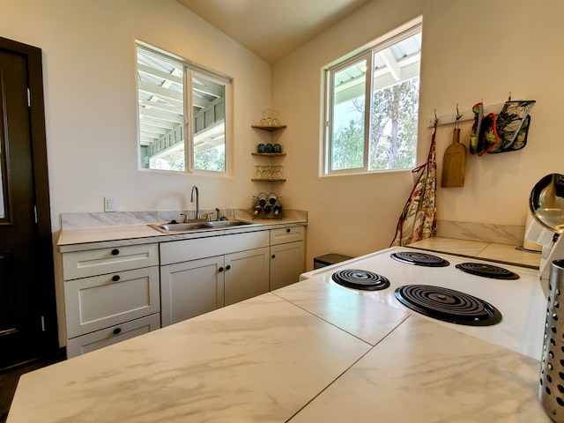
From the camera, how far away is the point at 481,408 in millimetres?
342

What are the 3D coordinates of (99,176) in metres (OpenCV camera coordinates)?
(-1.46, -0.28, 1.86)

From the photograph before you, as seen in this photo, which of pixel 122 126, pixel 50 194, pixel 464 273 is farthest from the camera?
pixel 122 126

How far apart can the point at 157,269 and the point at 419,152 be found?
211cm

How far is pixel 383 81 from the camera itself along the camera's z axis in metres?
2.10

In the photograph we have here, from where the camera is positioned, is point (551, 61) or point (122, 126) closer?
point (551, 61)

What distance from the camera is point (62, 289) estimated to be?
5.64 ft

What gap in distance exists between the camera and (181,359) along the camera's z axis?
16.9 inches

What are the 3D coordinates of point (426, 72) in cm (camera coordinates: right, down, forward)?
(109, -105, 176)

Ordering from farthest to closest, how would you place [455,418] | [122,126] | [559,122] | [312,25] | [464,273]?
[312,25] → [122,126] → [559,122] → [464,273] → [455,418]

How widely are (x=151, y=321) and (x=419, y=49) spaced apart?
2.87 meters

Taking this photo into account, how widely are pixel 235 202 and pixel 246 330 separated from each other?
233 centimetres

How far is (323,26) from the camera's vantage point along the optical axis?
237cm

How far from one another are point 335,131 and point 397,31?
3.11ft

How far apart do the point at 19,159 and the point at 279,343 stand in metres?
2.11

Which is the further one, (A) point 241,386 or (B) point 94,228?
(B) point 94,228

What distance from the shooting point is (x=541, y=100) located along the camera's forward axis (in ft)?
4.29

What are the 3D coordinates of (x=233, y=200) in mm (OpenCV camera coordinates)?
(-579, -130, 2754)

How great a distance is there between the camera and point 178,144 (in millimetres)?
2375

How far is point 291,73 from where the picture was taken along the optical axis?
2812mm

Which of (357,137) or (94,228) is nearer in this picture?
(94,228)

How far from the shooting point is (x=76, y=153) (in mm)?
1754

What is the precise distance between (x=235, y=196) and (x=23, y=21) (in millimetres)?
1998
